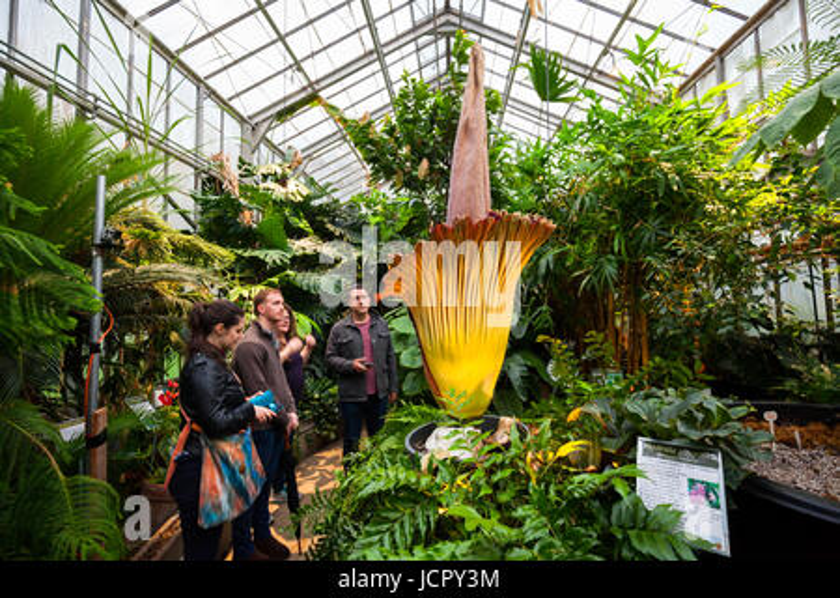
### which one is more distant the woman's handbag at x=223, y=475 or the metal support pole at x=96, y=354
The woman's handbag.

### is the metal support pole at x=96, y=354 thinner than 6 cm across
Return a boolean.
True

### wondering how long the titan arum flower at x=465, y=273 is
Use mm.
1958 mm.

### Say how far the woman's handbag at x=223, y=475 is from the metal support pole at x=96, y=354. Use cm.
106.3 cm.

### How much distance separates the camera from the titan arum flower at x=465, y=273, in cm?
263.5 cm.

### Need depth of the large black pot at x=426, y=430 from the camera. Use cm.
285.4 cm.

